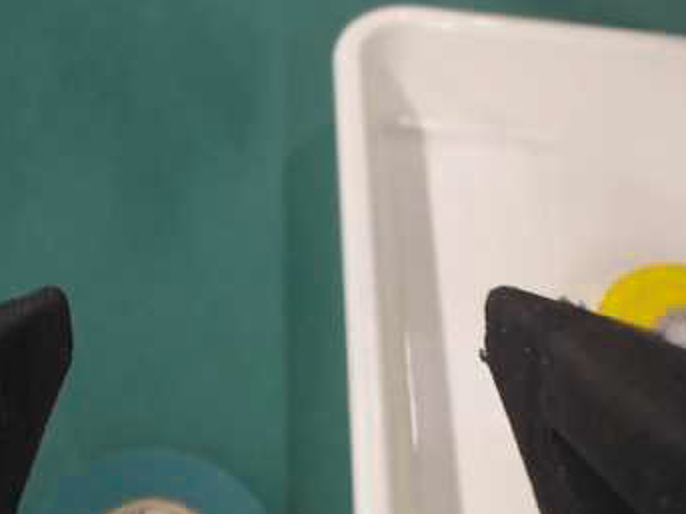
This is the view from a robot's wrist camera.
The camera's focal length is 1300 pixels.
Prompt: Which of these is closer to the viewer: point (167, 501) or point (533, 331)?
Response: Point (533, 331)

Prompt: Could you check if the white case located at (375, 373) is closer to the camera than 0.9 metres?
Response: Yes

Prompt: how much further is point (69, 431) than point (607, 443) from the cam
Use m. Roughly is fine.
Response: About 0.27 metres

Prompt: please estimate depth for point (427, 393)
Use m. Roughly is fine.
Response: About 0.41 metres

